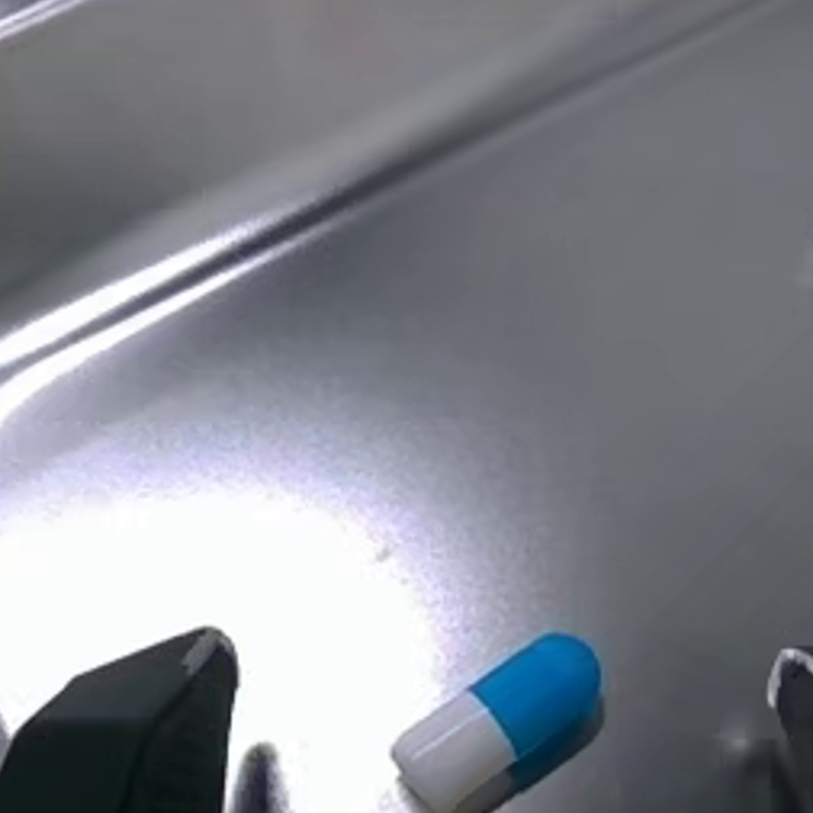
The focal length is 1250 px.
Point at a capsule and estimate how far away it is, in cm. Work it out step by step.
Position in the image: (515, 721)
Opposite edges: (411, 792), (595, 663)
Size in pixels = sqrt((595 - 411)**2 + (792 - 663)**2) = 225 px
Actual size ~ 2.0 cm
Depth = focal length * actual size / size in pixels = 1250 * 2.0 / 225 = 11.1 cm
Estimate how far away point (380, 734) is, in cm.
11.4
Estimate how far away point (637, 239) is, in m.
0.14
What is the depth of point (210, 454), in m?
0.13
